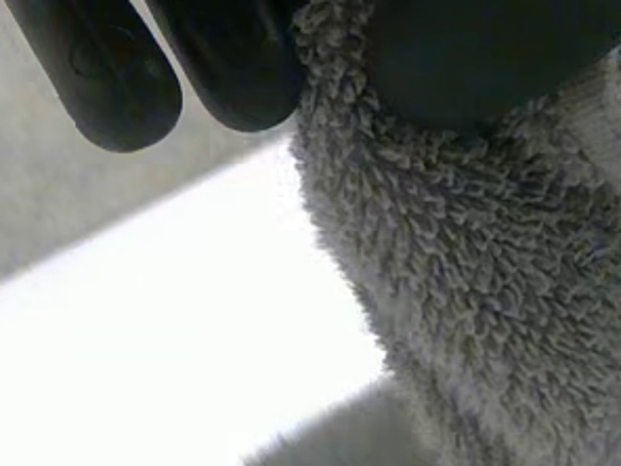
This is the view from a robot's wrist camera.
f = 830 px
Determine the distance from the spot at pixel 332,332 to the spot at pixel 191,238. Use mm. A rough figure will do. roughly 215mm
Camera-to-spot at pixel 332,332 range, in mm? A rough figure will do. roughly 446mm
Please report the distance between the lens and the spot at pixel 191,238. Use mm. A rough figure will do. roughly 630mm
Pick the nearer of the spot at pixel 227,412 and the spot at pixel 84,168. the spot at pixel 227,412
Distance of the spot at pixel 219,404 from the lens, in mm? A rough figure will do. roughly 431mm
